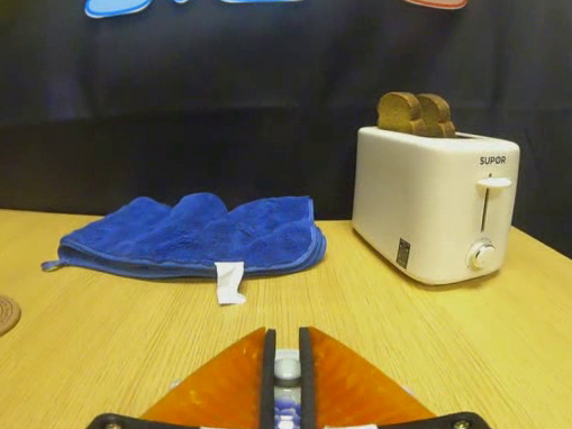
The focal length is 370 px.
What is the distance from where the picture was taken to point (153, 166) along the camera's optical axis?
1.652 feet

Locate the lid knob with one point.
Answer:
(286, 370)

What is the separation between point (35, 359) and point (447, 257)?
36.1 centimetres

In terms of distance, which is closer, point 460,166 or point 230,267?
point 460,166

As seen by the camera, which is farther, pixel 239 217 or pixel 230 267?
pixel 239 217

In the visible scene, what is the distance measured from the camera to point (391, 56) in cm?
47.8

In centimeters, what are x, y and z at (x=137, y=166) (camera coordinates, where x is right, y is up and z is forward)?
(-22.4, 7.8, 50.1)

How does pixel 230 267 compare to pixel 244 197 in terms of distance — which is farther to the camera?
pixel 244 197

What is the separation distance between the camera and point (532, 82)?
1.597 feet

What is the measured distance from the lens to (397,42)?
1.545 feet

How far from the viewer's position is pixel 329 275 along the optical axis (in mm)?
363

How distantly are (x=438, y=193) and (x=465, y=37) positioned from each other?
1.307 ft

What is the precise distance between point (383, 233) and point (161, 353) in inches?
10.60

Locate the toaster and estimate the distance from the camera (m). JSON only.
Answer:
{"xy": [437, 200], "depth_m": 0.300}

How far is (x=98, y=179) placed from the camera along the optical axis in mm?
502

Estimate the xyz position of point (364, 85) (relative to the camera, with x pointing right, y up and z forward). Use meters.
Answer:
(0.119, 0.215, 0.491)

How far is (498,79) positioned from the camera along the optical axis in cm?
50.4

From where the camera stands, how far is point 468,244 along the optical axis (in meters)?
0.31

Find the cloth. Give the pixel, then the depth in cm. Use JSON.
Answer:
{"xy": [189, 238], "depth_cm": 37.7}

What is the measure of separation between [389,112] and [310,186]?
0.19 metres
